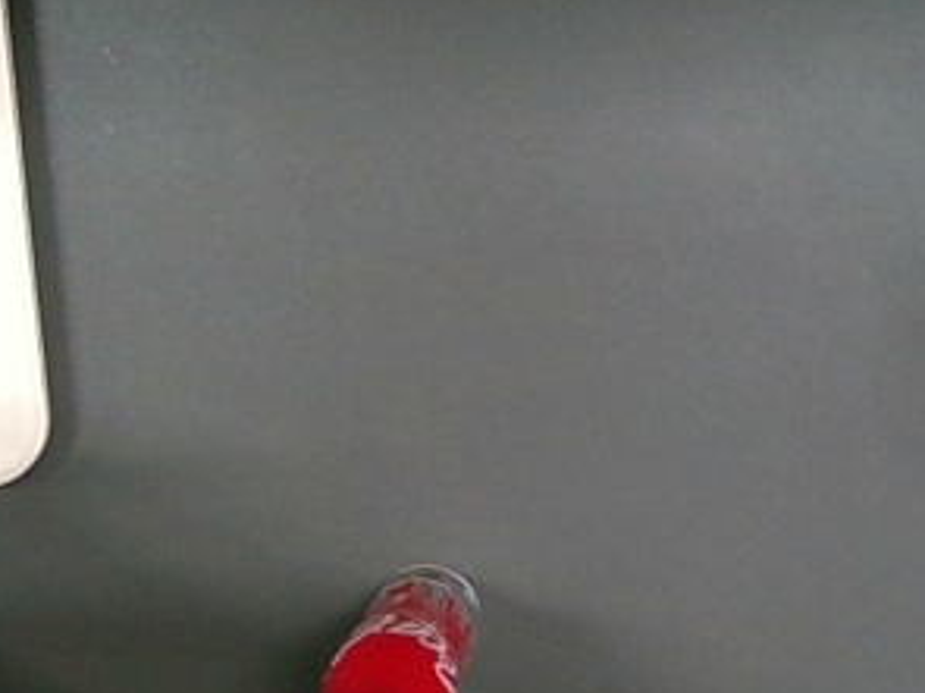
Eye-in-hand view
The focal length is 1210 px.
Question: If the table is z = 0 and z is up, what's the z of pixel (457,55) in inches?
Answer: 0.0 inches

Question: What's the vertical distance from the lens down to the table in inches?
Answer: 23.1 inches

